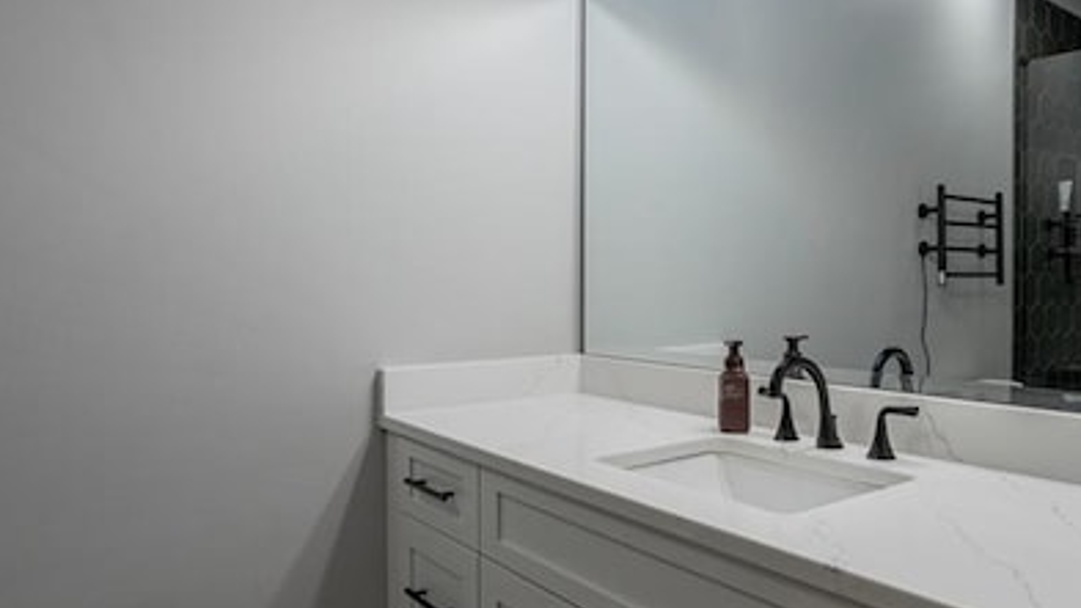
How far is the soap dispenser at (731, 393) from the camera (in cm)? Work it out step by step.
Edges: (733, 339), (733, 435)
Actual size ≈ 18.5 cm
Size in the image = 435 - 339 = 96 px
Focal length ≈ 800 px
Distance from the camera = focal length * actual size / size in the image = 800 * 18.5 / 96 = 154.2 cm
